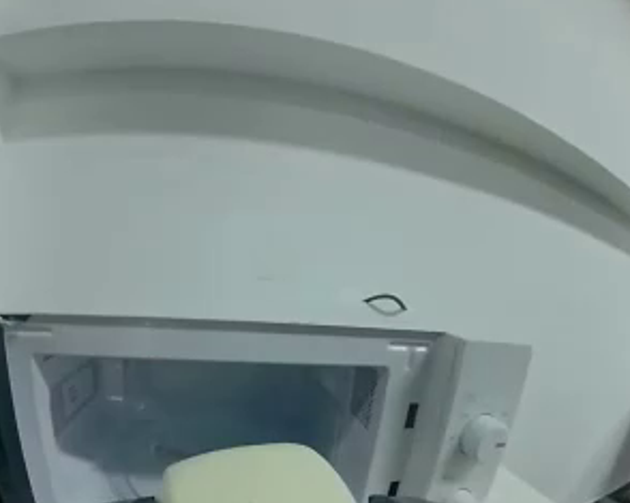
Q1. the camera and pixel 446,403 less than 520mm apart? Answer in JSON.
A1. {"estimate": true}

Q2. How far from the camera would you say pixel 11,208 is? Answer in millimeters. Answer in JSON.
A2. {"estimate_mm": 526}

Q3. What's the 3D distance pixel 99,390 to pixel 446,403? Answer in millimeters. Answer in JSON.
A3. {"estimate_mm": 436}

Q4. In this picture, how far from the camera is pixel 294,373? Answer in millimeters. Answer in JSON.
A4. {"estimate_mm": 511}

